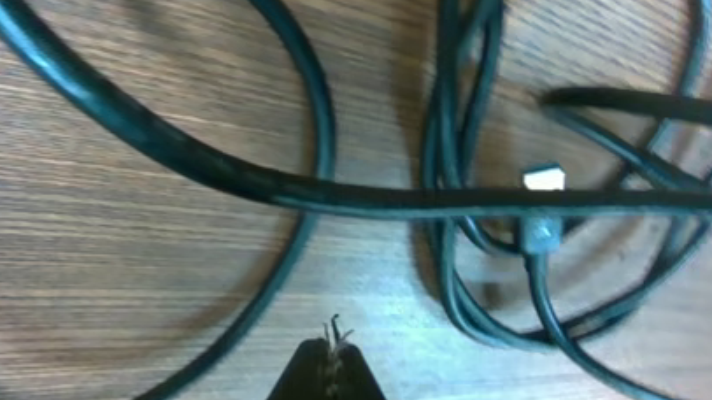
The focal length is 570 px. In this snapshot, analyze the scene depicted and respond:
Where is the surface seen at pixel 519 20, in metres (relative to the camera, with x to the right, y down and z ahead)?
(0.046, -0.051, 0.160)

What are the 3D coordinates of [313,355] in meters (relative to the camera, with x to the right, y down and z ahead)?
(-0.006, 0.023, 0.086)

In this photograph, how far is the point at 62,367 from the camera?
0.145 m

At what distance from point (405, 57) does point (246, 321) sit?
0.085 m

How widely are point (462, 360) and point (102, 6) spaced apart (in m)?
0.179

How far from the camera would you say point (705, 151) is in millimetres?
236

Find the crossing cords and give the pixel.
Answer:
(477,202)

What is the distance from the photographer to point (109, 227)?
0.437 feet

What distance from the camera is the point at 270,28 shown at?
0.420ft

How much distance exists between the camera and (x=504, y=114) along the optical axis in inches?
6.85

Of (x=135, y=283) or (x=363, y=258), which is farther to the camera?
(x=363, y=258)

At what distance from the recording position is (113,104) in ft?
0.236

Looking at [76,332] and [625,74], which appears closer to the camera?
[76,332]

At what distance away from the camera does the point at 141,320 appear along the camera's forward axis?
149 mm

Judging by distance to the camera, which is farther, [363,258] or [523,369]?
[523,369]

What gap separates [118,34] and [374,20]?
0.197ft

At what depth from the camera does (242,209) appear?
14.8 centimetres

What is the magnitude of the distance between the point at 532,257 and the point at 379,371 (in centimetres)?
6.7
